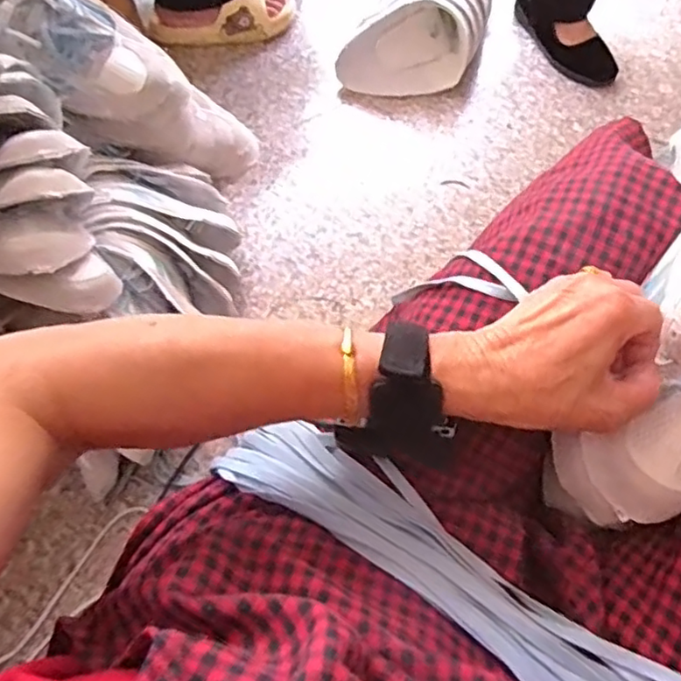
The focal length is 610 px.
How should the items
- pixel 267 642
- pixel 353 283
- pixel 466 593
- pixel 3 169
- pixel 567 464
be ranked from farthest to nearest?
pixel 353 283 → pixel 3 169 → pixel 567 464 → pixel 466 593 → pixel 267 642

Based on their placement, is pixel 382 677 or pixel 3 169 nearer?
pixel 382 677

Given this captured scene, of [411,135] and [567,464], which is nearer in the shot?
[567,464]

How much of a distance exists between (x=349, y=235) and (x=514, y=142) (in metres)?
0.32

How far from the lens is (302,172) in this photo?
3.131 feet

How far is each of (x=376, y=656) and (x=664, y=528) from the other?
20.4 centimetres

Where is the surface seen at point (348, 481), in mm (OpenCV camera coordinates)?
(7, 82, 372)

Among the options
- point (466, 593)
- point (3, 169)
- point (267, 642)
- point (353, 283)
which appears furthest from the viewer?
point (353, 283)

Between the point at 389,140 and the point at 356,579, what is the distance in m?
0.77

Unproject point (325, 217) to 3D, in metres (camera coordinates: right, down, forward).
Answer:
(-0.018, -0.184, 0.897)

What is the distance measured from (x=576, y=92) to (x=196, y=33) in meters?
0.65

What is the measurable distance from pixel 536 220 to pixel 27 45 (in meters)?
0.69

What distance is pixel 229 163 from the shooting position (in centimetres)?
93.0

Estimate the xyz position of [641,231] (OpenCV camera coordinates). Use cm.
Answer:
(20.0, -7.3, 38.0)

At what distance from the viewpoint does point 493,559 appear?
35.5 centimetres

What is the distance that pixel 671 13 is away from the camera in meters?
1.01

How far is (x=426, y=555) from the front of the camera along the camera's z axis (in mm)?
347

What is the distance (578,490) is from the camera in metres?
0.39

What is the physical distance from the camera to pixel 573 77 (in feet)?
3.19

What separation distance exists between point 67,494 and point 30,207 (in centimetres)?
33.3

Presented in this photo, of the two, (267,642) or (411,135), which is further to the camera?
(411,135)

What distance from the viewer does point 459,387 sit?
304 mm

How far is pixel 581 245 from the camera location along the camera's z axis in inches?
15.13
